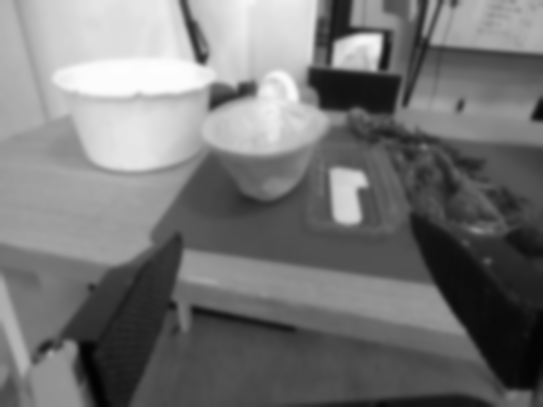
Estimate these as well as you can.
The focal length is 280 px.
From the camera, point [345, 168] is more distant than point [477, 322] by thirty-five centimetres.
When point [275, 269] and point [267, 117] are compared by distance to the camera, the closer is point [275, 269].
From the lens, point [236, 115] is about forty centimetres away.
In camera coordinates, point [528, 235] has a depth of twenty-eight centimetres.
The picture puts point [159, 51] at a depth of eighty-five centimetres.
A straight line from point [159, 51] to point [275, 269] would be seventy-nine centimetres long.
